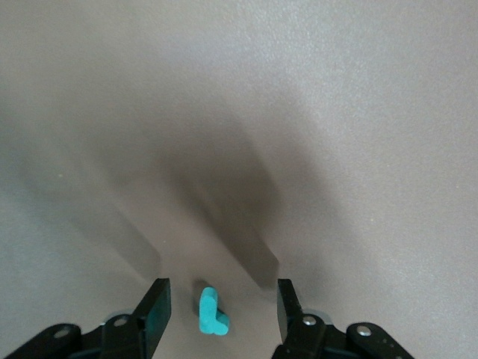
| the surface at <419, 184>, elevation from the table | 0.0 cm |
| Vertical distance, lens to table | 14.0 cm |
